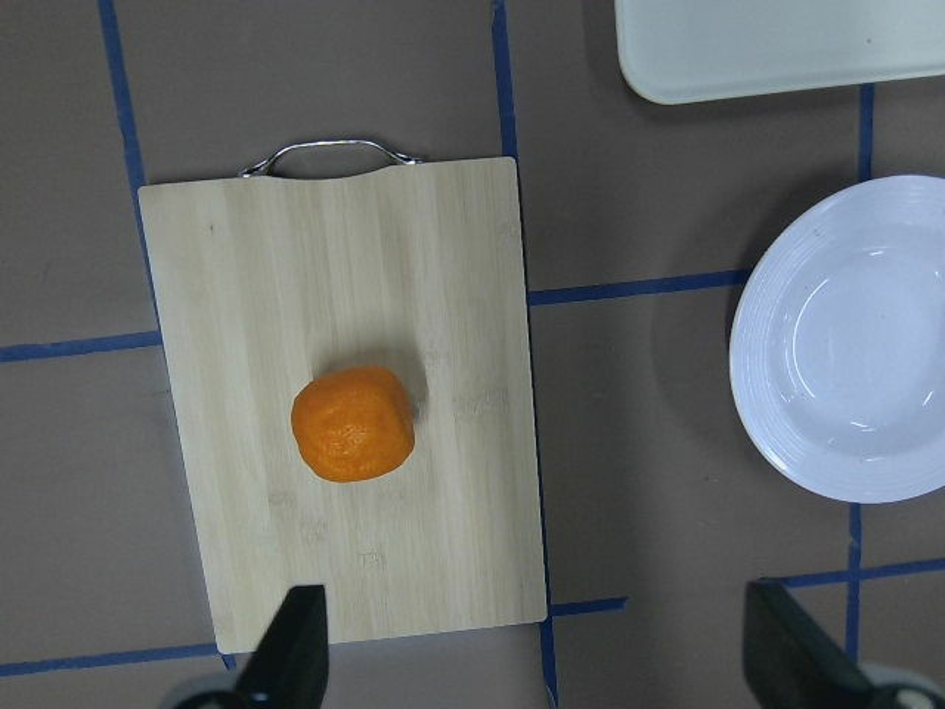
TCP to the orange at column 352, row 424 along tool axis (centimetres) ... 24.4
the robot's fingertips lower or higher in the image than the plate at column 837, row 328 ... lower
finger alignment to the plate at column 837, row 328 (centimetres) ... 23.8 to the right and 4.1 up
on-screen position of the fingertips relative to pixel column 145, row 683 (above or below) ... above
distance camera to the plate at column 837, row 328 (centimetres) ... 47.9
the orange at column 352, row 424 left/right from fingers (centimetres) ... 8.8 to the left
